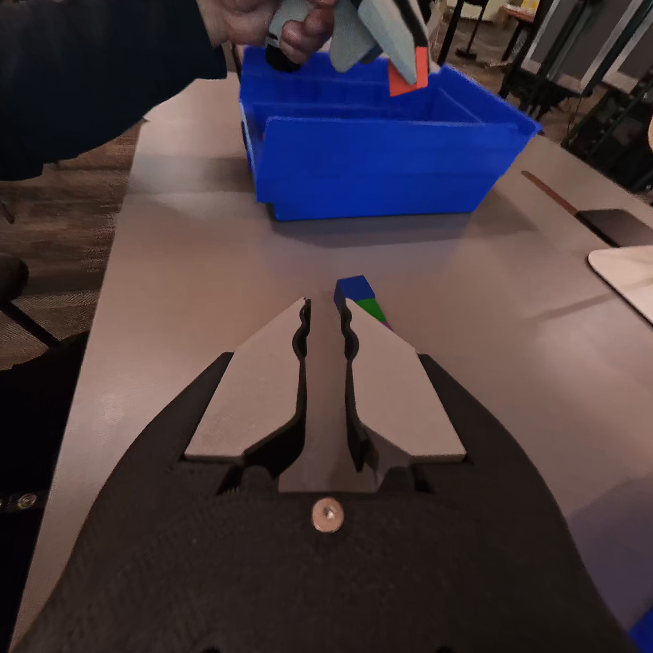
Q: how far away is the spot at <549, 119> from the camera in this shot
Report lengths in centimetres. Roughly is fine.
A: Maybe 299 centimetres.
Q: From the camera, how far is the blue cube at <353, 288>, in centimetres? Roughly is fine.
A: About 23 centimetres from the camera.
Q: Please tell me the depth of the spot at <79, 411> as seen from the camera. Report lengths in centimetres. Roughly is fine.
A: 17 centimetres or so.
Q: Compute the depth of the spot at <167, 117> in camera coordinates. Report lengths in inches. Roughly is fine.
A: The depth is 17 inches.
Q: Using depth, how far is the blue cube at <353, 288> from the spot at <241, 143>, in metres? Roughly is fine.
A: Straight line: 0.33 metres.
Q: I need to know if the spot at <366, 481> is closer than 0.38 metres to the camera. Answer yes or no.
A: yes
